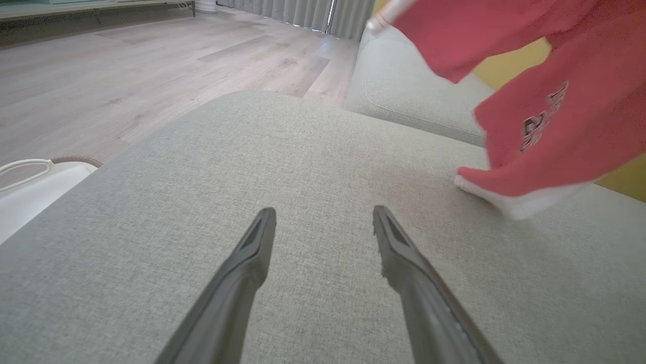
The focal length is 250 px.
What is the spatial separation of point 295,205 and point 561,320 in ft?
0.756

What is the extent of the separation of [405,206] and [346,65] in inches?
85.90

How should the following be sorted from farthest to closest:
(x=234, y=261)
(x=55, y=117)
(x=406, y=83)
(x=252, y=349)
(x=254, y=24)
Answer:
(x=254, y=24), (x=55, y=117), (x=406, y=83), (x=252, y=349), (x=234, y=261)

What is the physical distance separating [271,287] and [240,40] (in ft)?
7.881

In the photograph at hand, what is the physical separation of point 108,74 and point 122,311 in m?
1.486

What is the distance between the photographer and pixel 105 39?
146.4cm

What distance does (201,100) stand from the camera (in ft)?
3.634

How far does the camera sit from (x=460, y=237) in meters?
0.225

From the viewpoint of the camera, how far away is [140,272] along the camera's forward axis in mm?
160

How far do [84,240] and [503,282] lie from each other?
324 millimetres

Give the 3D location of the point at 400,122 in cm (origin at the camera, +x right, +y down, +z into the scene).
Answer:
(18.6, -16.8, 58.6)

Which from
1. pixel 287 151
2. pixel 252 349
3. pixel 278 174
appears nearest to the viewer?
pixel 252 349

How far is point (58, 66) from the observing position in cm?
109.4

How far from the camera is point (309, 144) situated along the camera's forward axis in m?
0.299

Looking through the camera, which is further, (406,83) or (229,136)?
(406,83)

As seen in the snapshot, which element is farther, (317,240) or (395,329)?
(317,240)

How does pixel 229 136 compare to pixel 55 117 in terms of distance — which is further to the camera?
pixel 55 117

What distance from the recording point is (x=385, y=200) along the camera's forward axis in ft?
0.799

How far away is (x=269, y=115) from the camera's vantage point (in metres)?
0.351

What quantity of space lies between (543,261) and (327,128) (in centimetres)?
28.0

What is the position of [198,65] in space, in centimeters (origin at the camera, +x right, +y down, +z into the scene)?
(-73.1, -75.0, 142.5)

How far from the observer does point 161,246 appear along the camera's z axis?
0.571 ft

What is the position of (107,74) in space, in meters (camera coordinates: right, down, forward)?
(-1.025, -0.569, 1.130)
